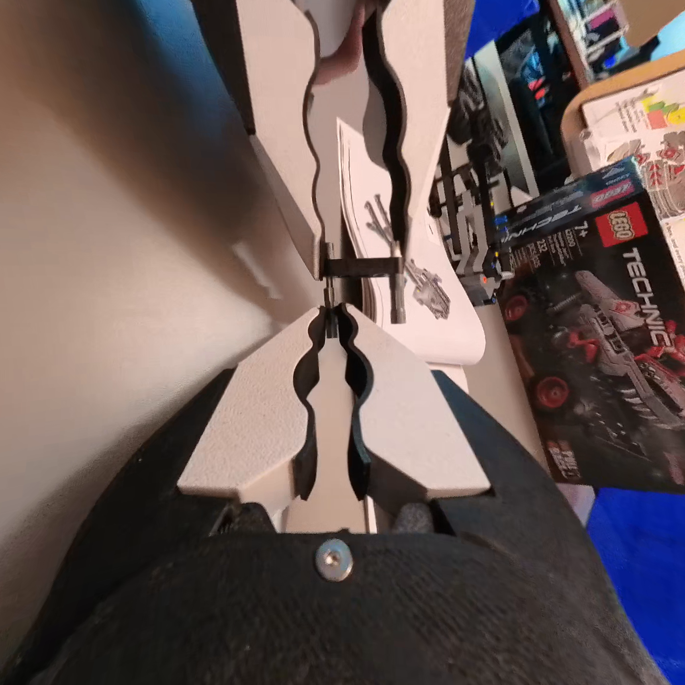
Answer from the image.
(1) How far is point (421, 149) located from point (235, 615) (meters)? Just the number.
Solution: 0.153
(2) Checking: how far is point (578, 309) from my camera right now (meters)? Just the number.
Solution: 0.321
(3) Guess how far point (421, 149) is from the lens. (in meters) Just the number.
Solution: 0.131
